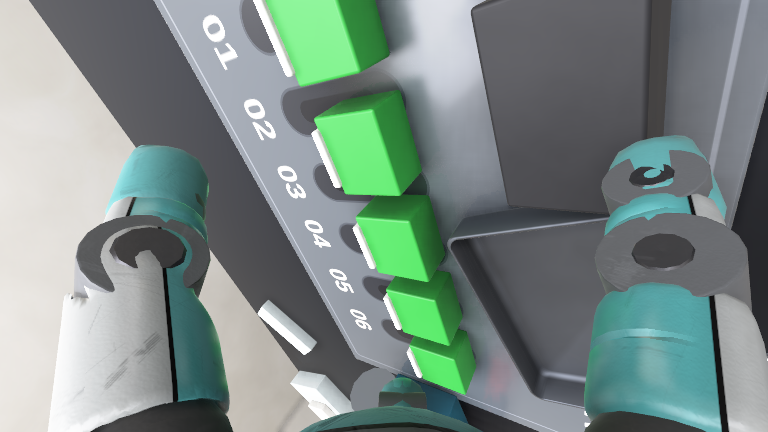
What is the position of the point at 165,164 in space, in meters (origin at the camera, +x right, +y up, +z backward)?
(-0.059, 0.014, -0.092)

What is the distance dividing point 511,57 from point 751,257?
182mm

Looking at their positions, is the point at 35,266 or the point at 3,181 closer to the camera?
the point at 3,181

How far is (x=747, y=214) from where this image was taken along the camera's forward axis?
17.4 cm

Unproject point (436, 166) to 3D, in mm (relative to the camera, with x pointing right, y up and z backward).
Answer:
(37, 35, -239)

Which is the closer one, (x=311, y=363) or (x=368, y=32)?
(x=368, y=32)

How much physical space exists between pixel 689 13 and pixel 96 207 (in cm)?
187.0

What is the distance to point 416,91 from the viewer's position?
0.213 meters

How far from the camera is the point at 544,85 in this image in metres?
0.126

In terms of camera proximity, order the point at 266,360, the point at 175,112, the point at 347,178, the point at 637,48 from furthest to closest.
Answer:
the point at 266,360 → the point at 175,112 → the point at 347,178 → the point at 637,48

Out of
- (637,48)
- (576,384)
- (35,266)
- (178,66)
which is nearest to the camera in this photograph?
(637,48)

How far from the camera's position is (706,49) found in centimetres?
13.7

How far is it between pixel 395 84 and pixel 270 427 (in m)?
2.615

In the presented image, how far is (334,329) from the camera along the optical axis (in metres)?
0.551

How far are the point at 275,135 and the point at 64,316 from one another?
10.60 inches

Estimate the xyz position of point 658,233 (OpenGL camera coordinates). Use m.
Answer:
(0.056, -0.004, -0.069)

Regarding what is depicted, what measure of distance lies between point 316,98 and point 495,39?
0.534 feet

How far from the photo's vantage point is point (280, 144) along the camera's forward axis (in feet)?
1.033

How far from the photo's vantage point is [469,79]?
192mm

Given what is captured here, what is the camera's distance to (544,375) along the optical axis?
1.002 feet

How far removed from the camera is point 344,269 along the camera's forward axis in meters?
0.391

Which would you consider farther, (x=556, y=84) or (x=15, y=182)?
(x=15, y=182)

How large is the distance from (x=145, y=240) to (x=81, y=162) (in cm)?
179.2
